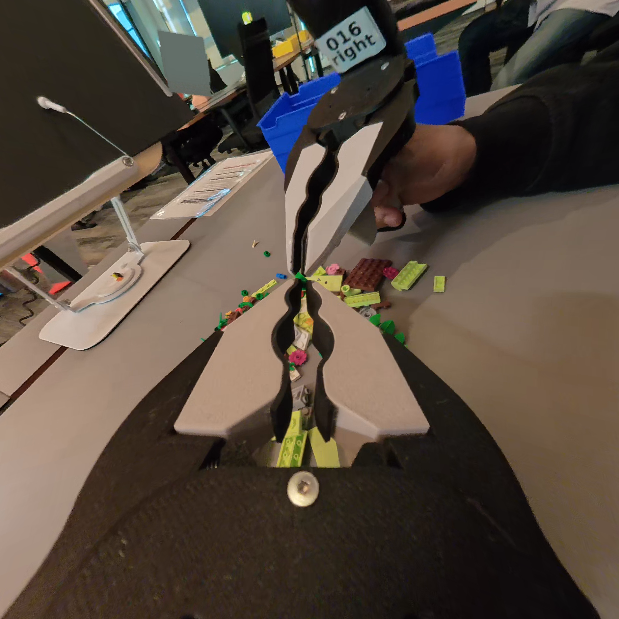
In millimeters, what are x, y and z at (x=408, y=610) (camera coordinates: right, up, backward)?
(14, -43, -38)

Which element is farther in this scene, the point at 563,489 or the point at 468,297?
the point at 468,297

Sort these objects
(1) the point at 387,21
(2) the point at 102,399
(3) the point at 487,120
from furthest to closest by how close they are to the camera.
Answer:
(2) the point at 102,399 > (3) the point at 487,120 > (1) the point at 387,21

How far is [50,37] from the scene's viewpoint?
0.293 m

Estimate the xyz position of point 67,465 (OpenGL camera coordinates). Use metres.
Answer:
(-0.208, -0.135, -0.228)

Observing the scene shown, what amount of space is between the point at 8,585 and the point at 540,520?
327mm

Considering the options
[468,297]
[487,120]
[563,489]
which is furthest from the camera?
[487,120]

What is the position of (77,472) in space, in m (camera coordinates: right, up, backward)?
(-0.193, -0.136, -0.221)

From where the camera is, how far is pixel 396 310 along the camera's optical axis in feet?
0.749

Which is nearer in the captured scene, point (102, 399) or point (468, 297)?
point (468, 297)

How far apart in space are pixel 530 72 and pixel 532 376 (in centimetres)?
177.9

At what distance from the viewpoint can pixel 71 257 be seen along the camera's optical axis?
6.146 ft

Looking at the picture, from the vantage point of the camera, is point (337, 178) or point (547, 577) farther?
point (337, 178)

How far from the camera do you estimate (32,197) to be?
27.4 cm

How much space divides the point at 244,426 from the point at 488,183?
31.4cm

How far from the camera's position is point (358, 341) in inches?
3.62

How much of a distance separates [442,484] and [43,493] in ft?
1.038

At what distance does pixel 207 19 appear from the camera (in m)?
4.485

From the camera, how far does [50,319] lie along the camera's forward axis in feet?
1.363

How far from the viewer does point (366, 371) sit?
0.263ft

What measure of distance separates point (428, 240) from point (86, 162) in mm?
395

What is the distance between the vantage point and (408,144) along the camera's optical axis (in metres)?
0.203

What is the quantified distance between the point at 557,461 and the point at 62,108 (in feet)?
1.697
